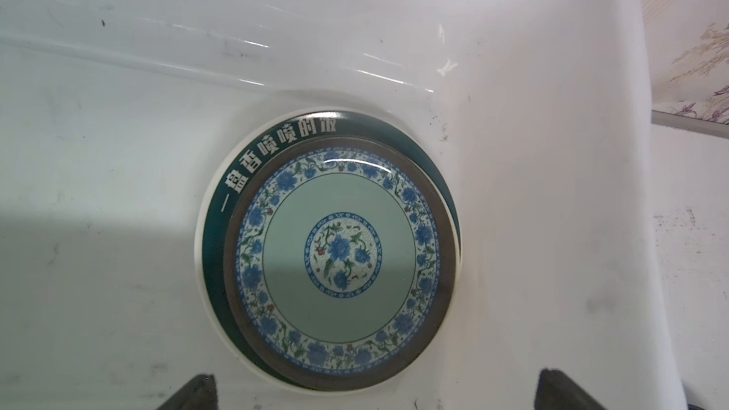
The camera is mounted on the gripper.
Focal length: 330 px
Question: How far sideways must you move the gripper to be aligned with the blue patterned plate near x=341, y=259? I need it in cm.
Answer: left by 2.4 centimetres

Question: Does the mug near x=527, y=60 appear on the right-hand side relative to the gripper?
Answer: The camera can't see the mug from here.

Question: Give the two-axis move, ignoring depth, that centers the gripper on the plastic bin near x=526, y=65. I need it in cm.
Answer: right by 9.4 centimetres, then up by 6.8 centimetres

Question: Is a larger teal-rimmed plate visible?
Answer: yes

